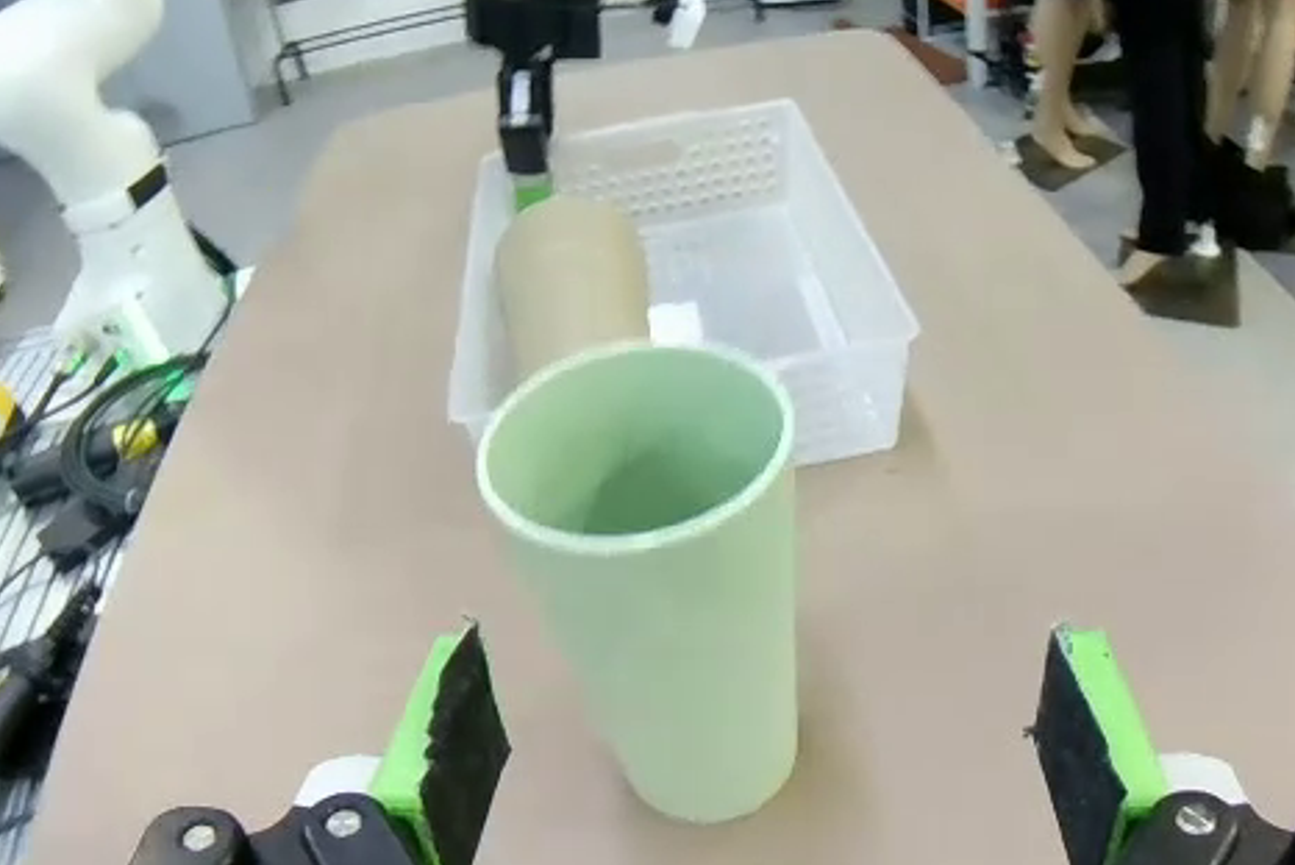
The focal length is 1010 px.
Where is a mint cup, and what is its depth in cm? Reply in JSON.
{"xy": [634, 471], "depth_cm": 31.8}
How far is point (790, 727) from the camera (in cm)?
32.9
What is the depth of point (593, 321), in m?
0.481
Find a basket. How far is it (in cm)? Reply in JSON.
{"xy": [765, 257], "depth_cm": 65.1}
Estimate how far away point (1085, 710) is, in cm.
11.3
